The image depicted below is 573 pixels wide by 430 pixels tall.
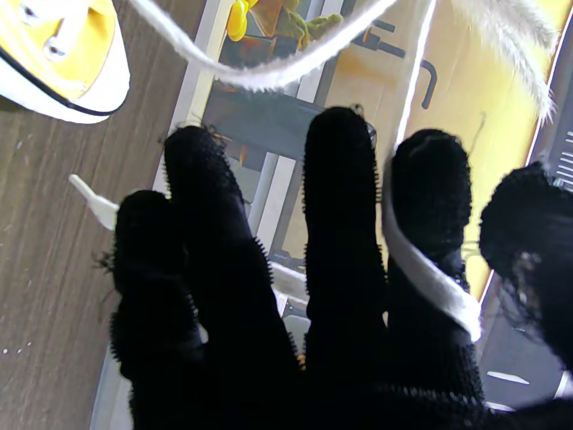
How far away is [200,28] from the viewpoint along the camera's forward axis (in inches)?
18.59

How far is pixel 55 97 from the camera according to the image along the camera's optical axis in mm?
183

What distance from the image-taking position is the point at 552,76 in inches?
19.82

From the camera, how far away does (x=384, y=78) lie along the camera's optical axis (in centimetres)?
50.2

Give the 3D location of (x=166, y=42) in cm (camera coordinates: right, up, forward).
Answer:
(-13.6, 19.8, 39.0)

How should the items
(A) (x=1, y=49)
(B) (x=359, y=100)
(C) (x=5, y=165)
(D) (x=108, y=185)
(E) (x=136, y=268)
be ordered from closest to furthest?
(E) (x=136, y=268) < (A) (x=1, y=49) < (C) (x=5, y=165) < (D) (x=108, y=185) < (B) (x=359, y=100)

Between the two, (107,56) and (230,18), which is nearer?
(107,56)

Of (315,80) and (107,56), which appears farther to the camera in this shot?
(315,80)

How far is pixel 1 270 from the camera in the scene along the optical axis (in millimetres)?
243

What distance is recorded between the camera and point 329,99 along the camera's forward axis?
496 millimetres

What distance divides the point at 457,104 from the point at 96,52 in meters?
0.51

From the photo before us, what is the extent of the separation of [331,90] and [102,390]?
0.57 m

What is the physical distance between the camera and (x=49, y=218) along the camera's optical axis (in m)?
0.28

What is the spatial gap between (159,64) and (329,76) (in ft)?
0.79

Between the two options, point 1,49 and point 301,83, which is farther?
point 301,83

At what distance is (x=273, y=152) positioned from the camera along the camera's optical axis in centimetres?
50.0

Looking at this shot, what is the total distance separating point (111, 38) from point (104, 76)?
0.02 m

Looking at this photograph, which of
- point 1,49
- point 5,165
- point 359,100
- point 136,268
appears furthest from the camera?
point 359,100

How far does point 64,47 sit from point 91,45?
0.060ft

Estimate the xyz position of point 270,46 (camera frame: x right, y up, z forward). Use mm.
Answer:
(-22, 244, 478)

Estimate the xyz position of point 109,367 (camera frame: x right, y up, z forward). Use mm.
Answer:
(-265, -231, 510)

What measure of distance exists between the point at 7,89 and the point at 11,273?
14.5cm

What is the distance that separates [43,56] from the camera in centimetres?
16.7
